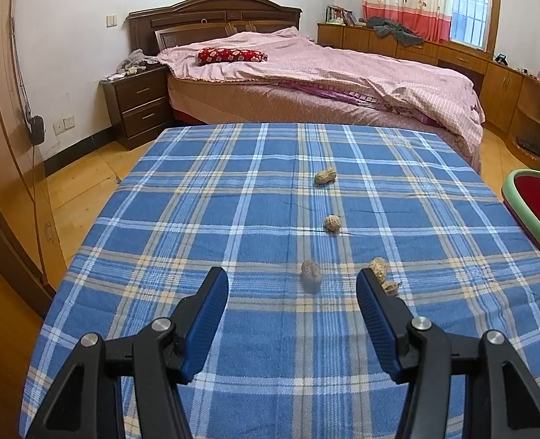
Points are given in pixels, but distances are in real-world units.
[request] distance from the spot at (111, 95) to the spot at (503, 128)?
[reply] Approximately 3.602m
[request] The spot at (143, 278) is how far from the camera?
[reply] Approximately 0.220m
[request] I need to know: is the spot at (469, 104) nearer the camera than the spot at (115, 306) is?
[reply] No
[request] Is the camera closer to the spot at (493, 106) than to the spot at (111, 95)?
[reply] No
